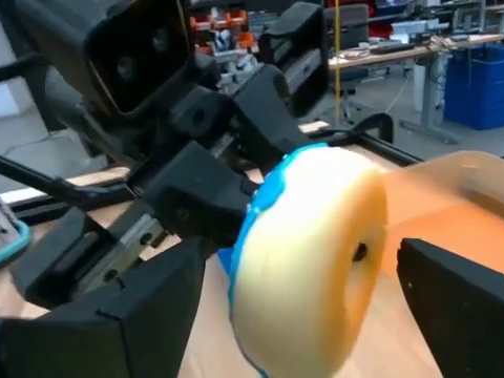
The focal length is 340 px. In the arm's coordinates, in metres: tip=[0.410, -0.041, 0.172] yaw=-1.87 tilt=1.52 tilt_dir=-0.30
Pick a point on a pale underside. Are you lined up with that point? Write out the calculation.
Pale underside: pixel (312, 252)
Spot straight below the gripper: (299, 248)
Error right in the image: about 0.002 m
Error up in the image: about -0.024 m
Image right, in the arm's axes = (cos(yaw), sin(yaw)) = (cos(-1.87), sin(-1.87)) = (-0.295, -0.956)
Image up, in the arm's axes = (-sin(yaw), cos(yaw)) = (0.956, -0.295)
Move = error right * image right + error up * image up = 0.002 * (-0.295, -0.956) + (-0.024) * (0.956, -0.295) = (-0.024, 0.005) m
New position = tip + move = (0.410, -0.041) + (-0.024, 0.005) = (0.386, -0.036) m
Distance to move = sqrt((-0.024)^2 + 0.005^2) = 0.025 m
Lined up (within 0.02 m)? 0.025 >= 0.02, so no
